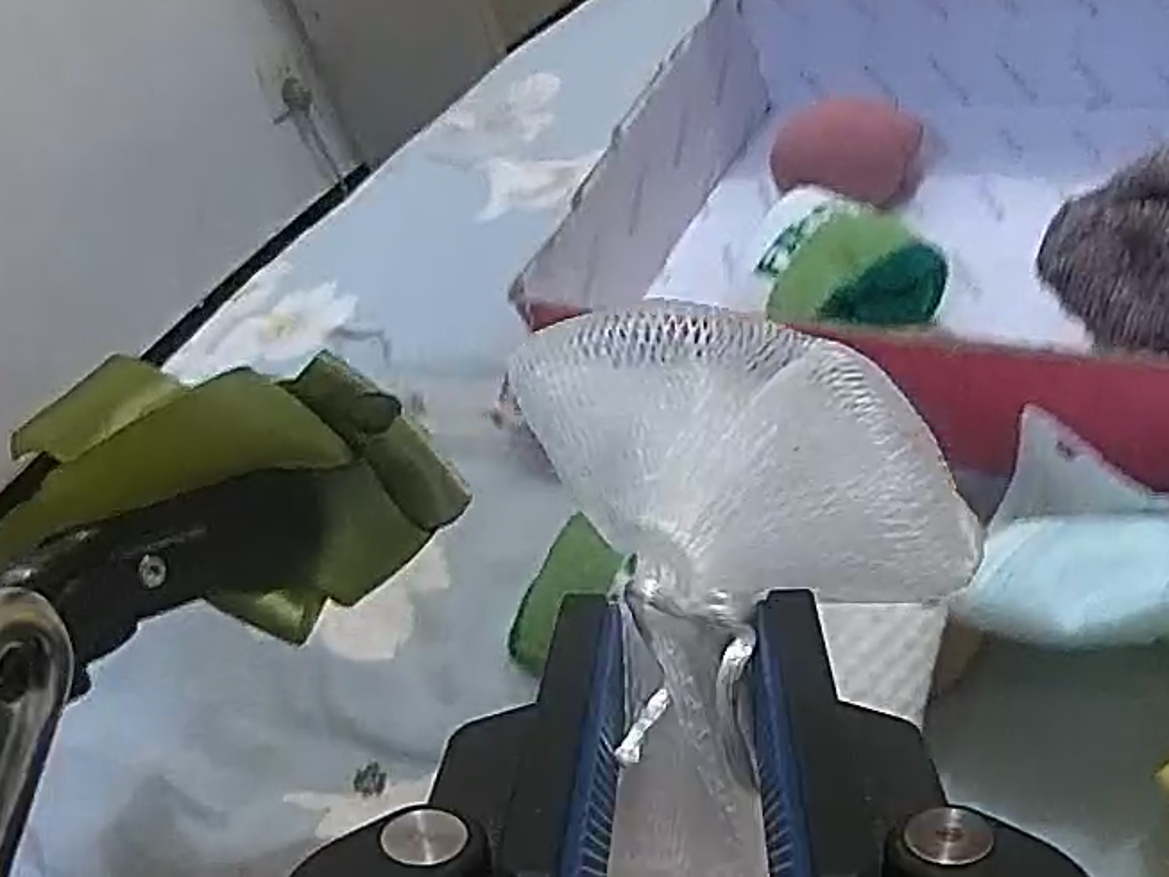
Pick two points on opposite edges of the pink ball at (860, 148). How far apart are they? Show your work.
Real size: about 4.8 cm
Edges: (775, 135), (923, 159)
Size in pixels = sqrt((923 - 775)^2 + (159 - 135)^2) = 150 px
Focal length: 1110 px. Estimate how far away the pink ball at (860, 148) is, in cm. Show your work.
Distance = focal length * real size / size in pixels = 1110 * 4.8 / 150 = 35.5 cm
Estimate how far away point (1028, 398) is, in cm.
23.3
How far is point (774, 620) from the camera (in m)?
0.114
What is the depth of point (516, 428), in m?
0.332
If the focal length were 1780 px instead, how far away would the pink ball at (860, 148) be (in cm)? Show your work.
Distance = focal length * real size / size in pixels = 1780 * 4.8 / 150 = 57.0 cm
